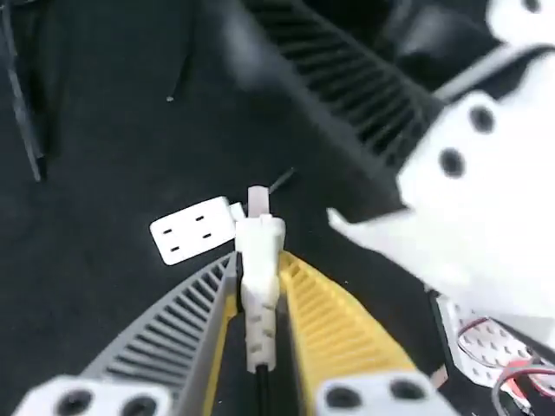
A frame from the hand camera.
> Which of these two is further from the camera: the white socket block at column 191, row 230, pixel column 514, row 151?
The white socket block at column 191, row 230 is farther.
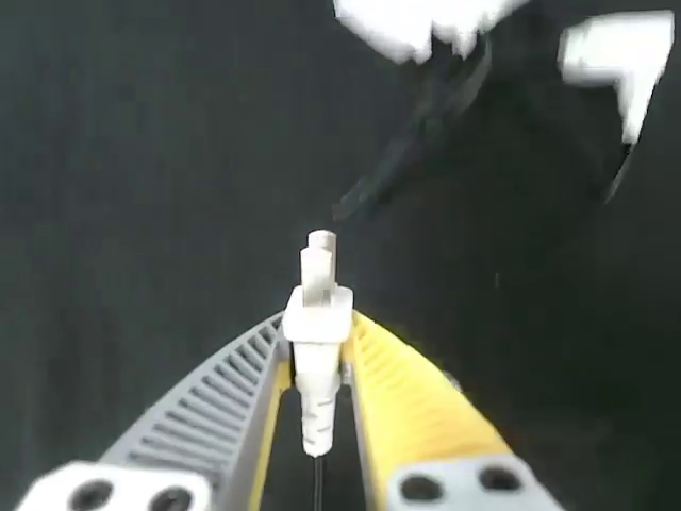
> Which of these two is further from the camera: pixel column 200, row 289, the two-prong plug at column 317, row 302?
Pixel column 200, row 289 is farther.
